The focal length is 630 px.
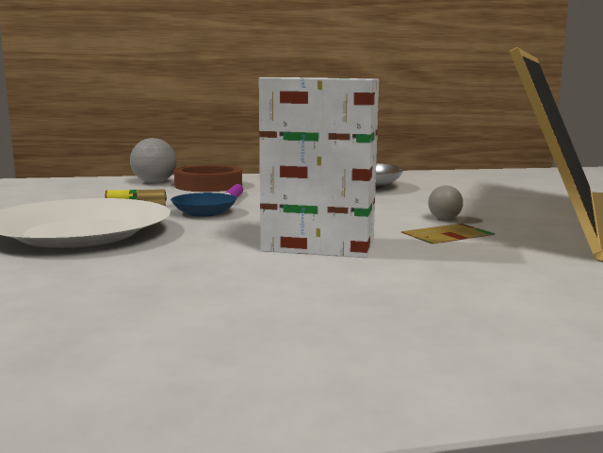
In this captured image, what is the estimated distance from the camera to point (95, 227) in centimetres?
66.1

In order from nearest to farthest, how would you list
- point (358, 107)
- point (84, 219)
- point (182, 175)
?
point (358, 107) → point (84, 219) → point (182, 175)

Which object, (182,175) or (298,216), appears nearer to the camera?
(298,216)

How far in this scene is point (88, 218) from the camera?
702 mm

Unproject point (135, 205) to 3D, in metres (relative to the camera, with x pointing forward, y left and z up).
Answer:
(0.716, 0.186, 0.024)

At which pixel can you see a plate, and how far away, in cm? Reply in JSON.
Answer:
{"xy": [73, 221], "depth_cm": 69.0}

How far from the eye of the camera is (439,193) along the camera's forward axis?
0.71 m

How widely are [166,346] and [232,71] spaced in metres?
0.97

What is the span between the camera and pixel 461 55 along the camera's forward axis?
1355 mm

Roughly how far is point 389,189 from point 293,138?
1.263 feet

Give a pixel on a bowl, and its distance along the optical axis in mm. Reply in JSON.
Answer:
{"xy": [203, 200], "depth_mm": 777}

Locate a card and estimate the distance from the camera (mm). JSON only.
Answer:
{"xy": [447, 233], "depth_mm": 658}

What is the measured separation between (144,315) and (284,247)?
0.594 feet

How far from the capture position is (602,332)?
0.41 meters

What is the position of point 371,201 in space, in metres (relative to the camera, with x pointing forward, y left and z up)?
(0.585, -0.065, 0.023)

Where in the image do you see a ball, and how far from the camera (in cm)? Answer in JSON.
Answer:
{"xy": [153, 160], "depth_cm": 91.5}

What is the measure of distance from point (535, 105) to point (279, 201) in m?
0.24

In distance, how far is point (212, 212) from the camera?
0.72m

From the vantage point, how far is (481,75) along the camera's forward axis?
137.4 cm

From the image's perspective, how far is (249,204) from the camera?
31.69 inches
